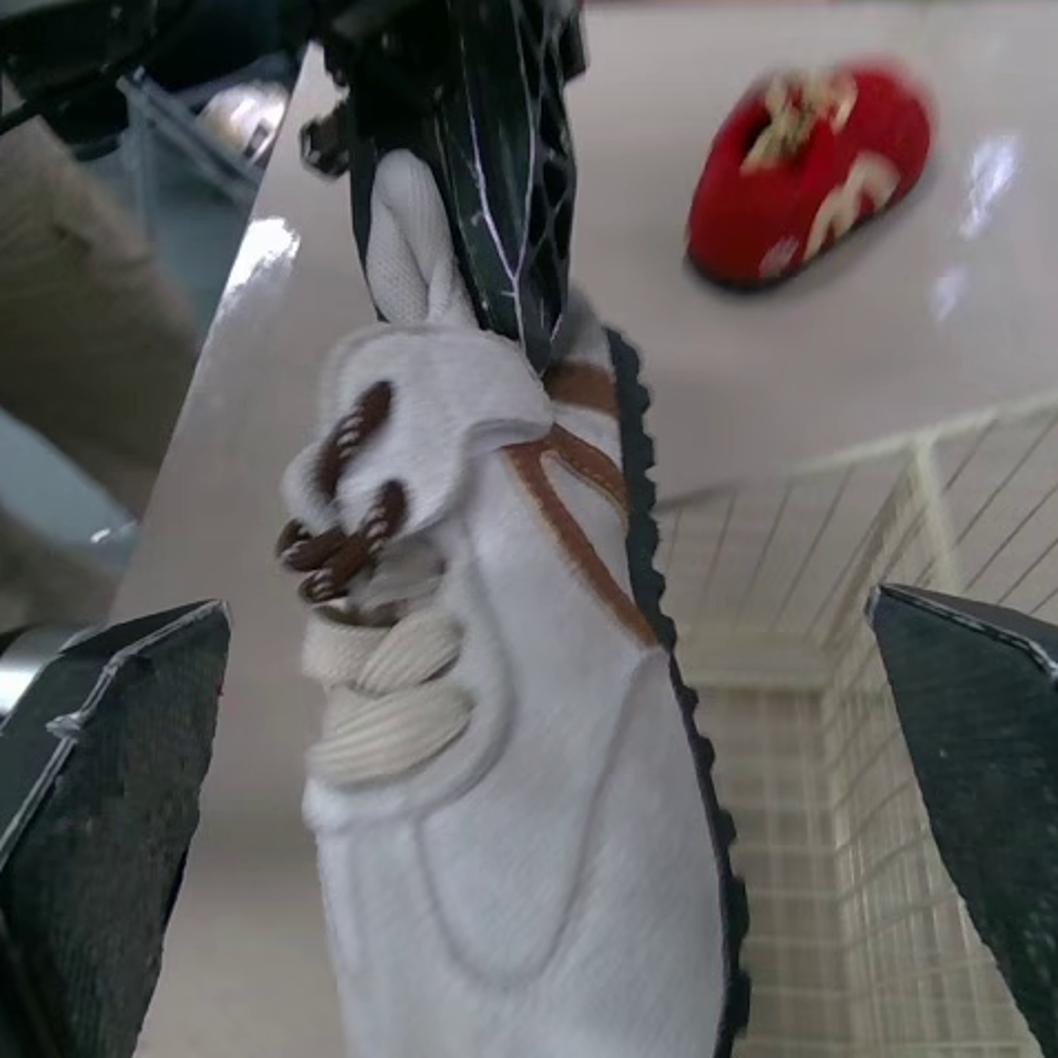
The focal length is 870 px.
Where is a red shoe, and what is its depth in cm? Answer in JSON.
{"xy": [817, 154], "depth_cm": 36.4}
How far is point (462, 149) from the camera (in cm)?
15.2
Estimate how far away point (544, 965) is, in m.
0.107
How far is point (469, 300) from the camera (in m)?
0.150
